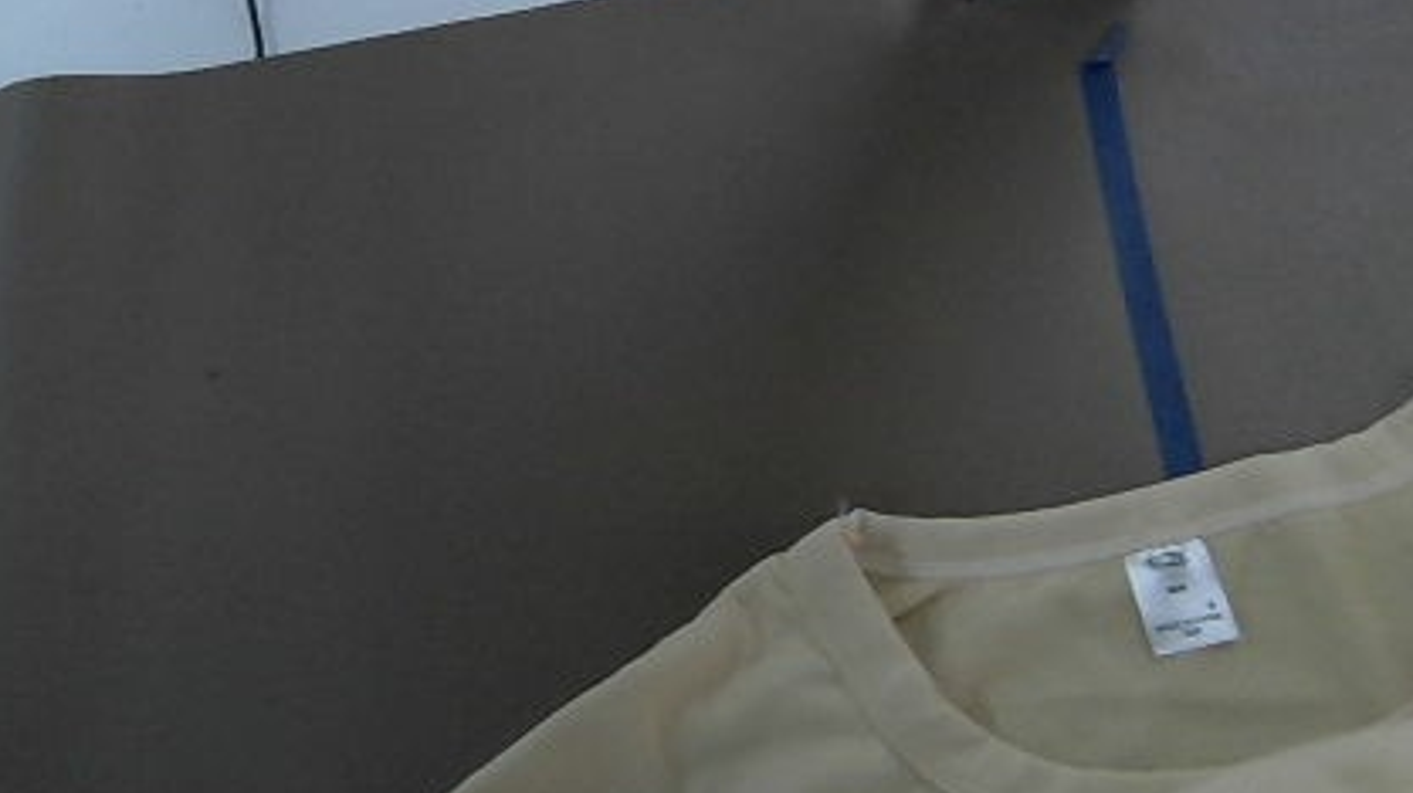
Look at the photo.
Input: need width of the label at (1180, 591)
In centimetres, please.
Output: 2.1 centimetres
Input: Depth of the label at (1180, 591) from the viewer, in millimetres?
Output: 387 millimetres
